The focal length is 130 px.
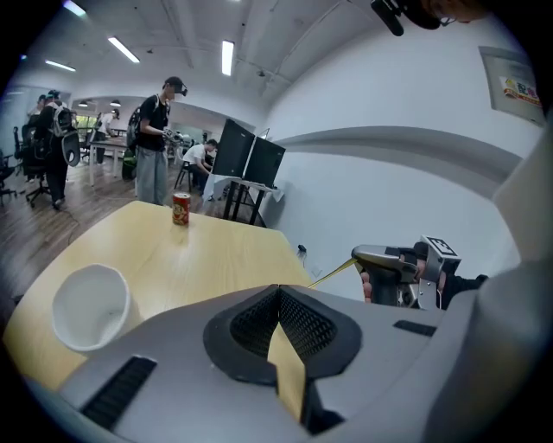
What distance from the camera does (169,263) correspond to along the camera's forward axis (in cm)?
22.1

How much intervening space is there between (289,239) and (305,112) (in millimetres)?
1649

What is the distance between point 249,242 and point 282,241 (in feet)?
0.457

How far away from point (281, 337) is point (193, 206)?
2283mm

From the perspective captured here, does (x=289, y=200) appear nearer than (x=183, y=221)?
No

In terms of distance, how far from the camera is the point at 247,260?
1.089 feet

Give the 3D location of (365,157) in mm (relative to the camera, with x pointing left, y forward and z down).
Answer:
(-646, 797, -466)

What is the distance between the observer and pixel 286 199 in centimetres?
175.3

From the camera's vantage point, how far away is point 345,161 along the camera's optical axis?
0.970 meters

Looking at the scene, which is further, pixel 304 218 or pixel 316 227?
pixel 304 218

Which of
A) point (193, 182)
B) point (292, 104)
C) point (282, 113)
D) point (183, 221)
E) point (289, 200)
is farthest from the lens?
point (193, 182)

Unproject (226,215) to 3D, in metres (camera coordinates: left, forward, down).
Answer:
(0.698, 1.718, -0.062)

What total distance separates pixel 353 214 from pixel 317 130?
2.939 ft

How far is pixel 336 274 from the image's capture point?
867mm

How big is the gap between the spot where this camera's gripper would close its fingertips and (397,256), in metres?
0.172

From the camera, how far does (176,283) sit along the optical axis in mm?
193

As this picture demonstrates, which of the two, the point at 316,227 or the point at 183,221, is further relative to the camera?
the point at 316,227

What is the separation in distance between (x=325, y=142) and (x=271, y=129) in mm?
1979

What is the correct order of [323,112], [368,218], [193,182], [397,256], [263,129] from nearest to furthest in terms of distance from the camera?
1. [397,256]
2. [368,218]
3. [323,112]
4. [193,182]
5. [263,129]

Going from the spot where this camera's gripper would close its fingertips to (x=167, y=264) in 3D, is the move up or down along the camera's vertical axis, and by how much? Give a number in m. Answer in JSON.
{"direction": "down", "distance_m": 0.038}

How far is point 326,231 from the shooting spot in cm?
104.4

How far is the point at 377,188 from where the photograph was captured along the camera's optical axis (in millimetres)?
708

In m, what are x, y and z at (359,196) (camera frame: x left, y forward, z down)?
(-0.573, 0.818, -0.165)

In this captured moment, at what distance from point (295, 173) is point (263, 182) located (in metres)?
0.495

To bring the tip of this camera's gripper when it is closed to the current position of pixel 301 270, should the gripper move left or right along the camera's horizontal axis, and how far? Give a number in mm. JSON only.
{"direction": "right", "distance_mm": 61}

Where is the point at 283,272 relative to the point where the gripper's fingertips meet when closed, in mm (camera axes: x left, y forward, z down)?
(-8, 227, 89)

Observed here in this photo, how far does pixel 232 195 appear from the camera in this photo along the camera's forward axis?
64.39 inches
